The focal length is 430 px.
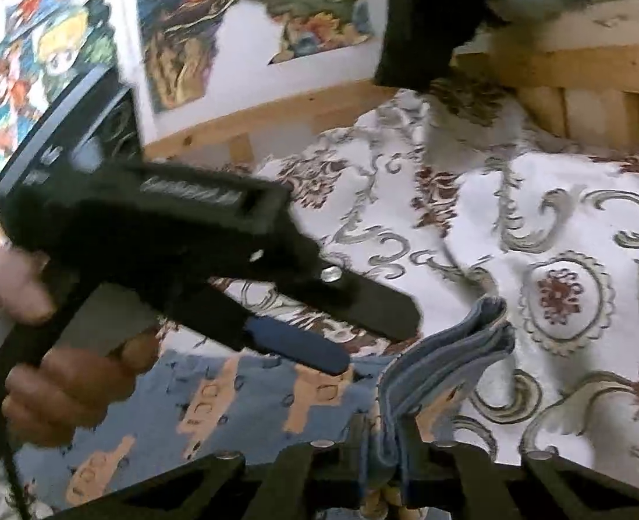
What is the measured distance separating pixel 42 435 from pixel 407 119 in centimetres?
59.0

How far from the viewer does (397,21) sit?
607 millimetres

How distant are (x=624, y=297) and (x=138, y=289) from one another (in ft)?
0.789

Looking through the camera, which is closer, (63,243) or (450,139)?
(63,243)

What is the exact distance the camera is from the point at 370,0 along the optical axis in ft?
2.851

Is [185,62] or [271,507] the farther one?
[185,62]

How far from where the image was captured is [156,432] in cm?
29.7

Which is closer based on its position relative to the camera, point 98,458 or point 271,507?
point 271,507

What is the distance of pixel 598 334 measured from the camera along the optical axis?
7.52 inches

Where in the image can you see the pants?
(436, 354)

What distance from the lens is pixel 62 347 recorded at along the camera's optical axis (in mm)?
154

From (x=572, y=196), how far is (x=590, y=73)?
0.308m

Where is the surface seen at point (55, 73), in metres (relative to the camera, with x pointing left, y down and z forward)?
(0.708, -0.509, 0.919)

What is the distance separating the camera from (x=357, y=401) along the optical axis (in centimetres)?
25.8

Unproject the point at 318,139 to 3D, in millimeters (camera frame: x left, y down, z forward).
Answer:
(8, -247, 874)

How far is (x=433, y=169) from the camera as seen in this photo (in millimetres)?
519

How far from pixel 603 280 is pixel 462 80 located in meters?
0.611

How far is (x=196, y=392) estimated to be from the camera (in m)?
0.326
